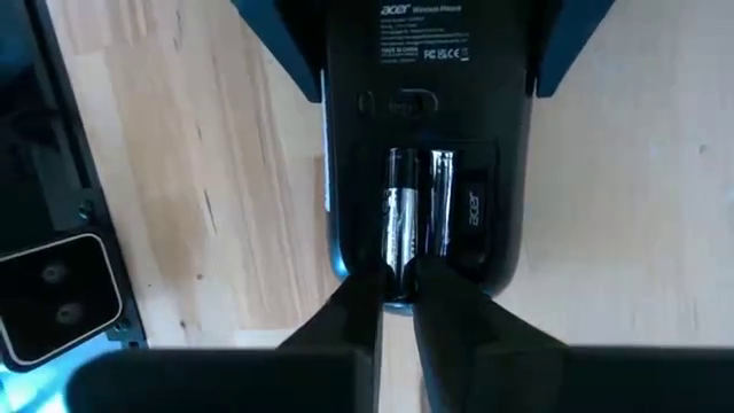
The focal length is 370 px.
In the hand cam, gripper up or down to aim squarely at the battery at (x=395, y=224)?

up

